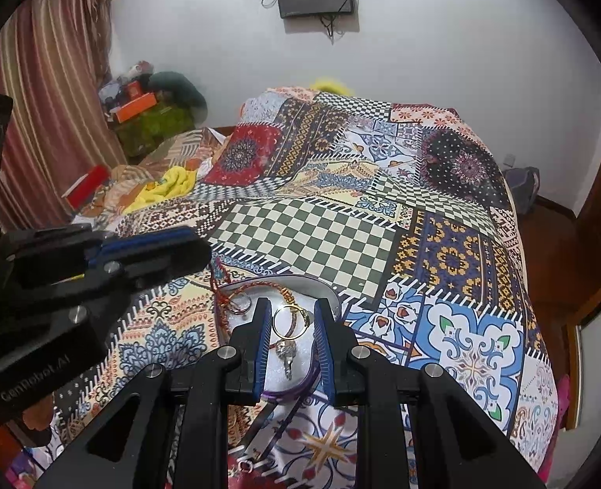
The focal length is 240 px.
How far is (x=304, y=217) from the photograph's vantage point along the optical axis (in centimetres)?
28.4

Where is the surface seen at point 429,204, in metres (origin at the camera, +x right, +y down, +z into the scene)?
(0.188, -0.058, 0.313)

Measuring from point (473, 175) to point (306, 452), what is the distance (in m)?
0.610

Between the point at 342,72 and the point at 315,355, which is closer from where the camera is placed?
the point at 315,355

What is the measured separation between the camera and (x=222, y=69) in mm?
1226

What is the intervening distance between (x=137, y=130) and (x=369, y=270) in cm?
168.9

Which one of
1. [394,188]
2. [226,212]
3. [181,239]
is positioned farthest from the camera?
[394,188]

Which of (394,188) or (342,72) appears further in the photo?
(342,72)

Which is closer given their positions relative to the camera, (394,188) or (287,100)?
(394,188)

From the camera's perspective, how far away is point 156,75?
1095mm

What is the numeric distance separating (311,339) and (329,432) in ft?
0.242

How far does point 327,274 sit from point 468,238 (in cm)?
19.4

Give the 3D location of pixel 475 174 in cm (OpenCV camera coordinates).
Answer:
(42.1, -16.7, 45.0)

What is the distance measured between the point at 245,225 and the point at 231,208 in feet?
0.160

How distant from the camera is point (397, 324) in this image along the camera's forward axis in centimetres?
19.5

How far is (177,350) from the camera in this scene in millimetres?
183

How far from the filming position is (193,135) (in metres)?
0.975

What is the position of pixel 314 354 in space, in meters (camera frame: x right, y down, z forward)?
(0.010, 0.075, 0.152)

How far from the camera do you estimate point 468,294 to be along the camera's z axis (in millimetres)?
204

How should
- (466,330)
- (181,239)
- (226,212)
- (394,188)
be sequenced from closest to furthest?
(181,239)
(466,330)
(226,212)
(394,188)

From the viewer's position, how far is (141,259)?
0.085 meters

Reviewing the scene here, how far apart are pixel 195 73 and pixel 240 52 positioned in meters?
0.394

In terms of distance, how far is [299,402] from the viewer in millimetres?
151
